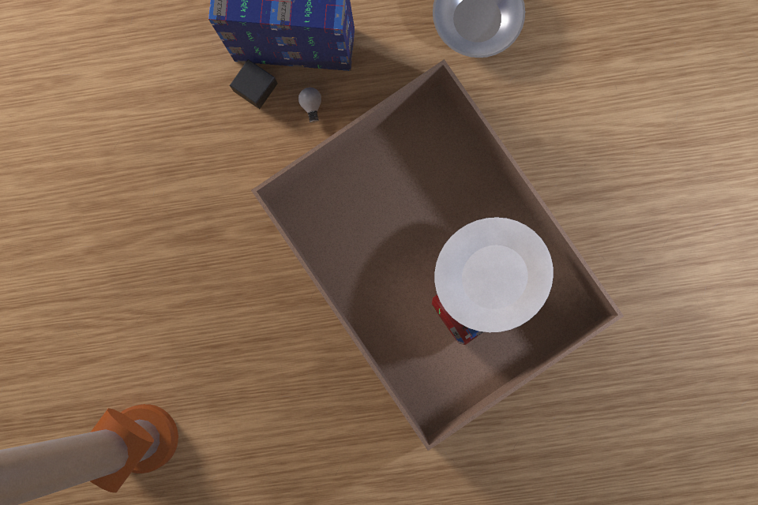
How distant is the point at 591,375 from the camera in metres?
1.628

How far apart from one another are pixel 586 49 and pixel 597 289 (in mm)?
351

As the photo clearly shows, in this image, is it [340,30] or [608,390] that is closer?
[340,30]

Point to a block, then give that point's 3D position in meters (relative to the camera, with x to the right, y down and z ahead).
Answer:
[253, 84], at (-0.169, -0.228, 1.621)

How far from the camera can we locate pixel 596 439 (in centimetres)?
162.1

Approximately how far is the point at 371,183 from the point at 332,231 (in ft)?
0.279

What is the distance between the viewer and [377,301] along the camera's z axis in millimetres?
1638

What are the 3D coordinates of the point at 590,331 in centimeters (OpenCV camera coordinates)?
(27.2, 10.2, 154.6)

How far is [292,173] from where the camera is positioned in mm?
1581

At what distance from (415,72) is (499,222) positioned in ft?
0.836

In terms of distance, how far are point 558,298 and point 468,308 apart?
0.156m

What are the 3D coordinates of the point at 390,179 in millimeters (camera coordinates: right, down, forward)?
(16, -100, 1649)

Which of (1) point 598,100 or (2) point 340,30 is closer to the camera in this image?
(2) point 340,30

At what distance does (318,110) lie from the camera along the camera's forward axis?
1.661m

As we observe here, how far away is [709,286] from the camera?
163.3cm

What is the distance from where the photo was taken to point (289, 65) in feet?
5.445

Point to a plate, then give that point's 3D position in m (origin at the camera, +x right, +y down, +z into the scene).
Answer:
[493, 274], at (0.149, 0.029, 1.558)

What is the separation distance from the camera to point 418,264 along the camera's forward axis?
1.640m
